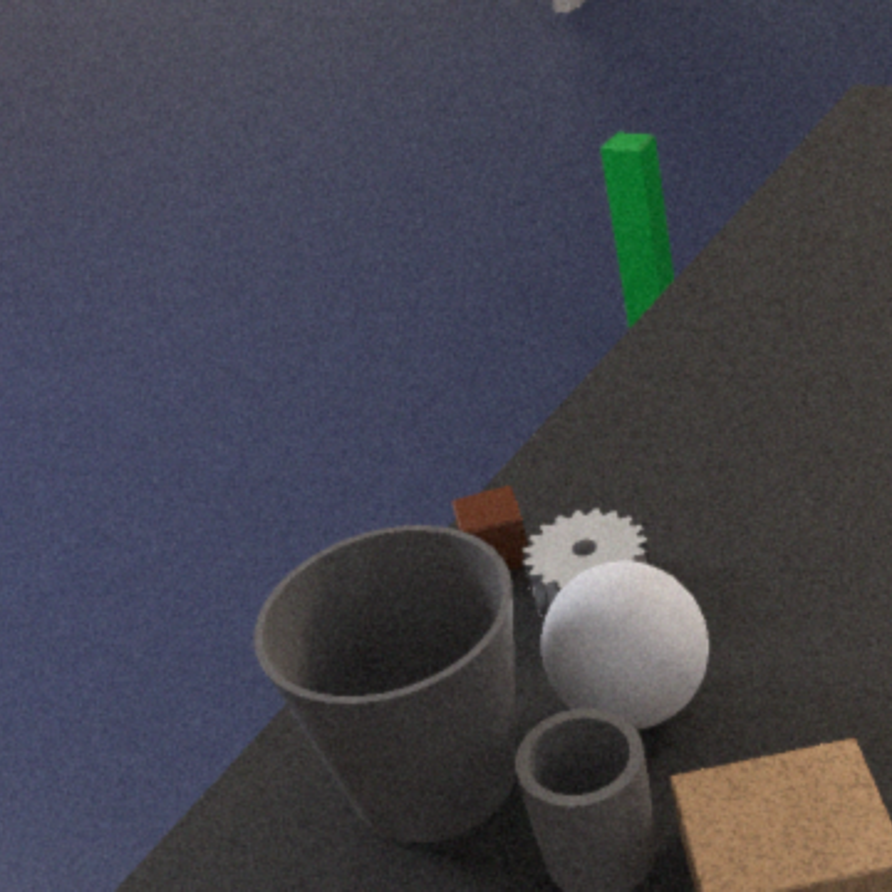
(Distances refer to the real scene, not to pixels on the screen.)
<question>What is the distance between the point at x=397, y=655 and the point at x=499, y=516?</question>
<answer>0.096 m</answer>
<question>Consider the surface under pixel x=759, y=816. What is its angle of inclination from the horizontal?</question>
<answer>0 degrees</answer>
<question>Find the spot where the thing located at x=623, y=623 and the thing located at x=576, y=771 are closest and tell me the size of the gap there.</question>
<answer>0.019 m</answer>
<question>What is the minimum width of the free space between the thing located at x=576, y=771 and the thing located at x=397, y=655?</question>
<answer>0.015 m</answer>
